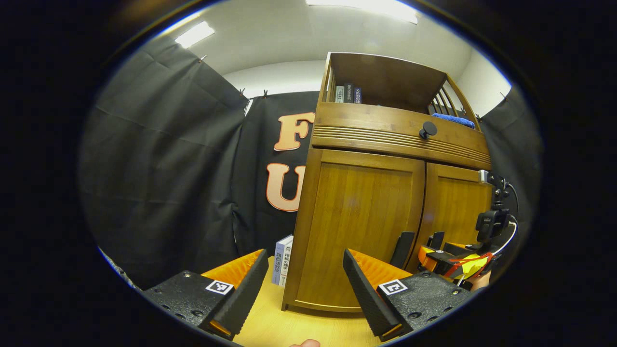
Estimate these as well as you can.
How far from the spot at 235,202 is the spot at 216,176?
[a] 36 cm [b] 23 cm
b
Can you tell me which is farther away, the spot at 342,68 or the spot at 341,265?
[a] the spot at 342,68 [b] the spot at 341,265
a
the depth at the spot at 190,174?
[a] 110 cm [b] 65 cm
b
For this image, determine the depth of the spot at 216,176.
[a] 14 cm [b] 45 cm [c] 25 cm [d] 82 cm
d
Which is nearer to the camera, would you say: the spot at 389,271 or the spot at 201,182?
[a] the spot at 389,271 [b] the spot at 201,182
a
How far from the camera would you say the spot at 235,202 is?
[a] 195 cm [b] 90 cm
b
